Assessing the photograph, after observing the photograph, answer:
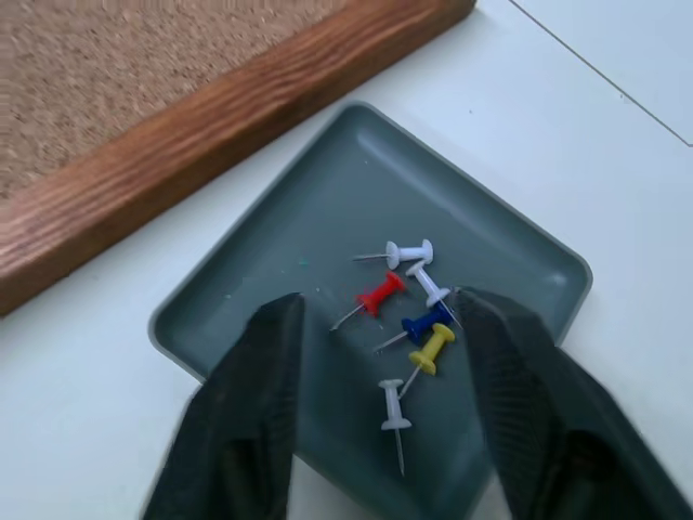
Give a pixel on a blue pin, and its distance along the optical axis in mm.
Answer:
(421,323), 120 mm

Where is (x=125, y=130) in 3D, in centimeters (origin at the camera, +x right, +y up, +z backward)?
(-6.0, 3.7, -11.6)

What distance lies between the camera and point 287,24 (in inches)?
5.33

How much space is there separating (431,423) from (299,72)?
108 millimetres

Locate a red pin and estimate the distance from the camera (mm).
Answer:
[379, 296], 121 mm

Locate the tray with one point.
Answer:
(326, 228)

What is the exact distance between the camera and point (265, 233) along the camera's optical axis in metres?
0.12

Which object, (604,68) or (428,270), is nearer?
(428,270)

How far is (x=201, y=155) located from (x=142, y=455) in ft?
0.26

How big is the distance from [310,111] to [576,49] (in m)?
0.12

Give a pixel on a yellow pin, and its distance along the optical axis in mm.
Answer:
[432, 349], 118 mm

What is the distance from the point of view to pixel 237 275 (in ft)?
0.38

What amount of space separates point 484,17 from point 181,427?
6.87 inches

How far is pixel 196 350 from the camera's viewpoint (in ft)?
0.36

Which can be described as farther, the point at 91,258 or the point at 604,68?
the point at 604,68

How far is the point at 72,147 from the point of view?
113mm

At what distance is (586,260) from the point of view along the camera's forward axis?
14.1 centimetres

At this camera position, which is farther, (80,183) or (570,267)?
(570,267)

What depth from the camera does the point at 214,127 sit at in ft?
0.39

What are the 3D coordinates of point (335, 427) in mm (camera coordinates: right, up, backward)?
(-1, -43, -110)

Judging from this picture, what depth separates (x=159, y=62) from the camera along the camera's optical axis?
0.12 metres
